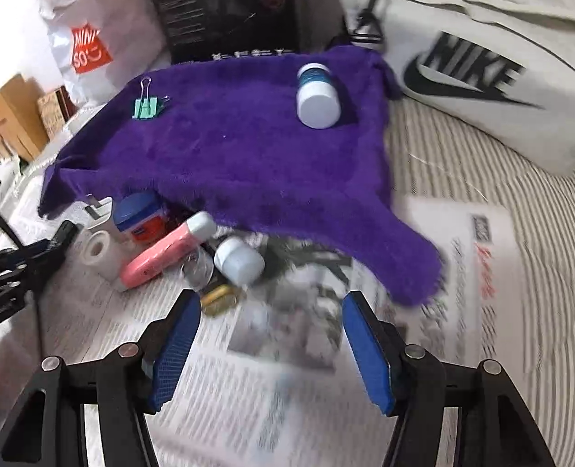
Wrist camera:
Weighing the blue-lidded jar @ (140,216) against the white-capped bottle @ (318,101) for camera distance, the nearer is the blue-lidded jar.
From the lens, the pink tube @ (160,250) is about 16.3 cm away.
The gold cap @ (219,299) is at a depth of 15.5 cm.
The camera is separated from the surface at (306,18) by 32.9 cm.
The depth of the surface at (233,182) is 16.5 cm.
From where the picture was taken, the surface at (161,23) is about 30.5 cm away.
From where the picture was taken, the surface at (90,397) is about 5.4 cm away.
